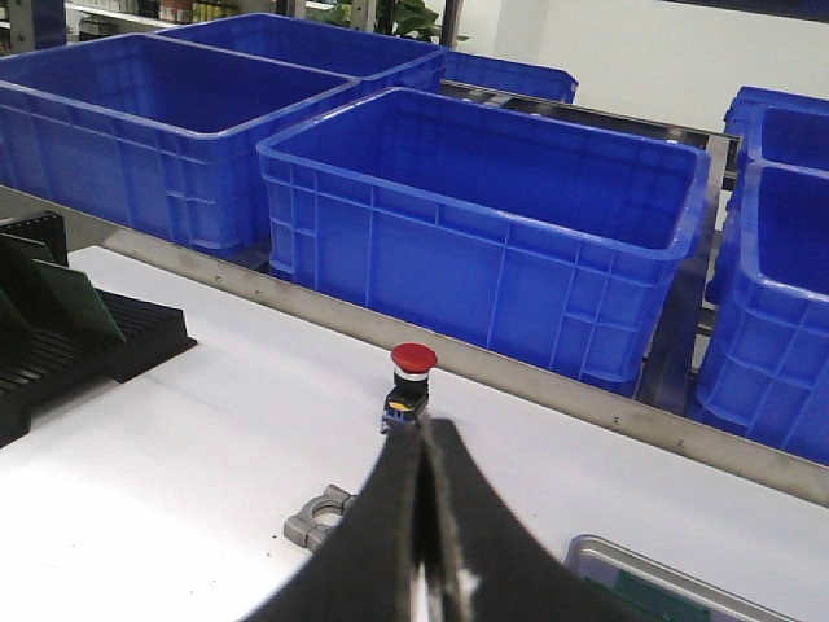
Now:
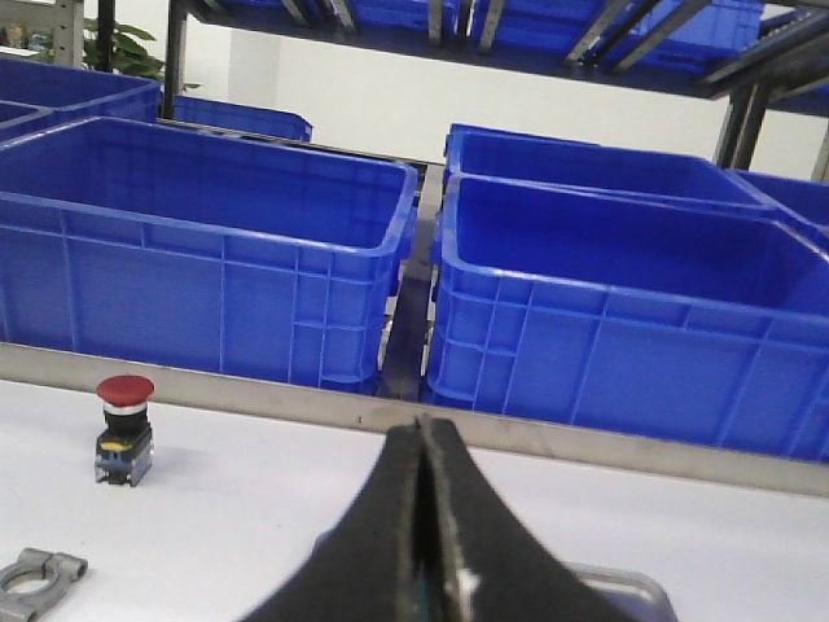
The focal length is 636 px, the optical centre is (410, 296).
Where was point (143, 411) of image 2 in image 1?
[425, 379]
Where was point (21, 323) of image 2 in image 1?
[327, 276]
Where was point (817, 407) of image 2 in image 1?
out of view
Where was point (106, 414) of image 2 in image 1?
[396, 376]
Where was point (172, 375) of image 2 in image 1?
[444, 342]
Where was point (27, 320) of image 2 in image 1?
[331, 275]
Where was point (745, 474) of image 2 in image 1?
out of view
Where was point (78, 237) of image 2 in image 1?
[383, 210]
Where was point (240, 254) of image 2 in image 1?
[522, 241]
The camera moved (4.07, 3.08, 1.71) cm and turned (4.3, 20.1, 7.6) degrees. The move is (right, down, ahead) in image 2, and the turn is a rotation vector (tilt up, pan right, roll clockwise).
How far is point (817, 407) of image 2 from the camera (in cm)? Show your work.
Match in image 1: out of view, so can't triangulate
Depth ≈ 57.3 cm
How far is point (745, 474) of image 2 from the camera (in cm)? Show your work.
Match in image 1: out of view, so can't triangulate
Depth ≈ 59.8 cm
